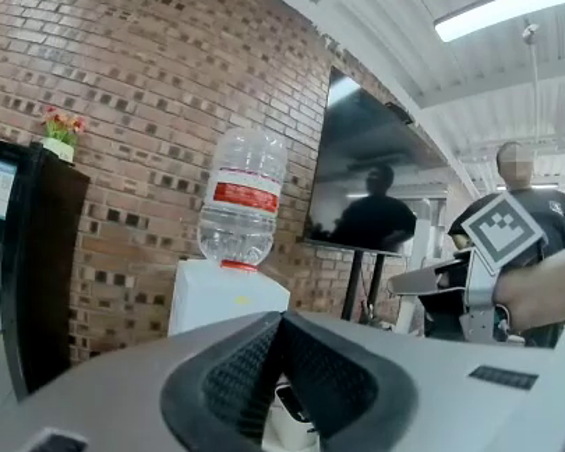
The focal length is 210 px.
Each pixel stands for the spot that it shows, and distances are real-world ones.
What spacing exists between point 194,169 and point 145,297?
589 millimetres

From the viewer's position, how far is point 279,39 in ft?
3.29

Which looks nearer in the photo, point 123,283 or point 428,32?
point 123,283

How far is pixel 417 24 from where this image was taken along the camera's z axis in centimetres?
118.6

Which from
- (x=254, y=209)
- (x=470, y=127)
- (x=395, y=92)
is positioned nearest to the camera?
(x=254, y=209)

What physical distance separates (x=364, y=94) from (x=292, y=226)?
77.0cm

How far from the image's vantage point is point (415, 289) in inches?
9.21

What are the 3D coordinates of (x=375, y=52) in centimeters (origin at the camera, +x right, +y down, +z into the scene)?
(98.4, -179.8, 165.7)

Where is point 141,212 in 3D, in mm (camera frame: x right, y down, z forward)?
(-567, -44, 758)

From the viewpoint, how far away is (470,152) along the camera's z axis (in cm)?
288.2

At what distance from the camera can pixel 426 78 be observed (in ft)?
5.92

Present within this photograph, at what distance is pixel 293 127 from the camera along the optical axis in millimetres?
1111

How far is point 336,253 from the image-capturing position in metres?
1.37

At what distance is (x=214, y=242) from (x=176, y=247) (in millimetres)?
341

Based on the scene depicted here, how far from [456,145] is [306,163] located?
3.64 meters

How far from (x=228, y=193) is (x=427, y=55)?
248.8cm

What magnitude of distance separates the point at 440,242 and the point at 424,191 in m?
0.47

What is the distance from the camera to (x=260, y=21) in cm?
91.6

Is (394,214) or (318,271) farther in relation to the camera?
(318,271)

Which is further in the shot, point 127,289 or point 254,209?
point 127,289

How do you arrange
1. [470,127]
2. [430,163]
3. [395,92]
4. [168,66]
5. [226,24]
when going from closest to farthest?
1. [168,66]
2. [226,24]
3. [430,163]
4. [395,92]
5. [470,127]

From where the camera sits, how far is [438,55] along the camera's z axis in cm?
143.1

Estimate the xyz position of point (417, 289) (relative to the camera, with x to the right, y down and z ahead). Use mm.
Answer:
(166, 82, 231)
